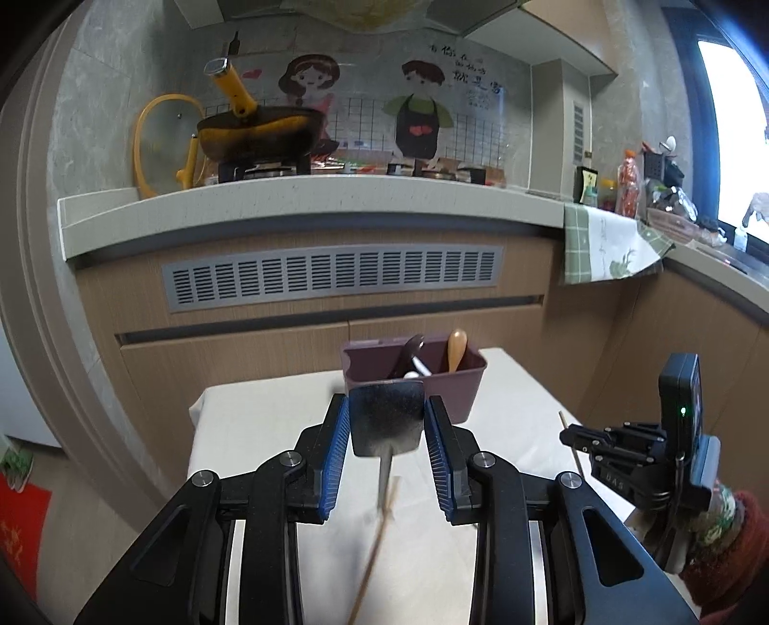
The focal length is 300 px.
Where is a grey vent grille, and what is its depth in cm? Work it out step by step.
Location: (340, 269)
Edge pixels: (331, 246), (335, 294)
Apparent size = sqrt((335 - 331)**2 + (294 - 246)**2) = 48 px
Actual size ~ 7.7 cm
Depth = focal length * actual size / apparent size = 300 * 7.7 / 48 = 48.1 cm
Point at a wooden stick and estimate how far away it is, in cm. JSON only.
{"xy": [385, 517], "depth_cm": 28.3}
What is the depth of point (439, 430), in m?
0.096
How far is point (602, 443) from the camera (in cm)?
20.9
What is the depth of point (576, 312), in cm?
67.8
